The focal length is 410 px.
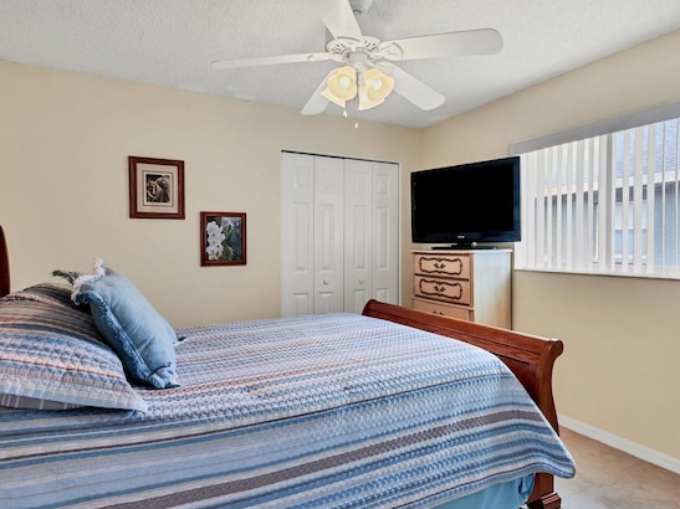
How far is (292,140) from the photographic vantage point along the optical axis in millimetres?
3664

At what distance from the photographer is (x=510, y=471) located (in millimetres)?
1626

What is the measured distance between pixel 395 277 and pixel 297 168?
1504mm

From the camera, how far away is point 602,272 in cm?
262

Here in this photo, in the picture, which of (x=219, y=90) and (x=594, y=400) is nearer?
(x=594, y=400)

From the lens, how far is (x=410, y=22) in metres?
2.14

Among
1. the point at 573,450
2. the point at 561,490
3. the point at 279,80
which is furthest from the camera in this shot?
the point at 279,80

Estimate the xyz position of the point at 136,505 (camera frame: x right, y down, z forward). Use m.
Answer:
(-0.51, 0.63, 1.08)

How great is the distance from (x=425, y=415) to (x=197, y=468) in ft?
2.58

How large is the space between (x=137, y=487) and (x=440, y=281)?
2.60 meters

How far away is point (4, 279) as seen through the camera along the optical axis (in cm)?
212

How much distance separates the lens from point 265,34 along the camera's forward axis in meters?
2.32

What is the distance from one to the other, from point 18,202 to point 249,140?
163 cm

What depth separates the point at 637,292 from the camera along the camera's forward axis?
7.94 feet

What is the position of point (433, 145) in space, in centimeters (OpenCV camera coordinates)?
(97, -112, 415)

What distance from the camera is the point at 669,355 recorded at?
227 centimetres

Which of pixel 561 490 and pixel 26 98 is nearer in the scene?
pixel 561 490

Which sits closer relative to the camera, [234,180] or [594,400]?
[594,400]

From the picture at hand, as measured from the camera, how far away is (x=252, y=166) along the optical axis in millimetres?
3505

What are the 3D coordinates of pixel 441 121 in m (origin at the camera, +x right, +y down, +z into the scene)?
(1.02, -1.33, 3.99)

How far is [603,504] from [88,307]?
247 cm

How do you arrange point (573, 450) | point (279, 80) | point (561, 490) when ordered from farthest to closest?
point (279, 80) → point (573, 450) → point (561, 490)

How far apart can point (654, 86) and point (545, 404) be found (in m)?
1.98
